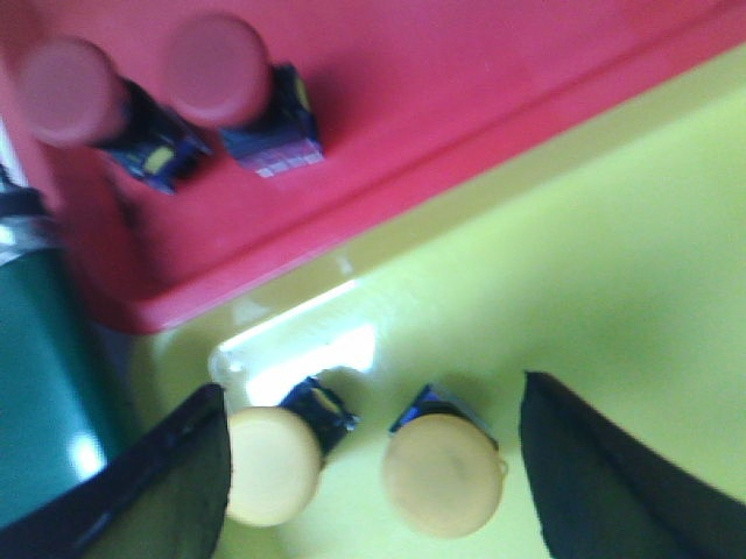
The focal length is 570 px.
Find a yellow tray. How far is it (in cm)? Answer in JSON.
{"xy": [586, 262], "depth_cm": 25.3}
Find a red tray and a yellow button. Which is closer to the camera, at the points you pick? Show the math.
Red tray: at (431, 90), depth ≈ 26.5 cm
Yellow button: at (444, 471), depth ≈ 18.2 cm
Compare the depths: 18.2 < 26.5
Closer: yellow button
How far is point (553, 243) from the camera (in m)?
0.256
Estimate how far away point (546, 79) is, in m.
0.258
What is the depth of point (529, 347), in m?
0.254
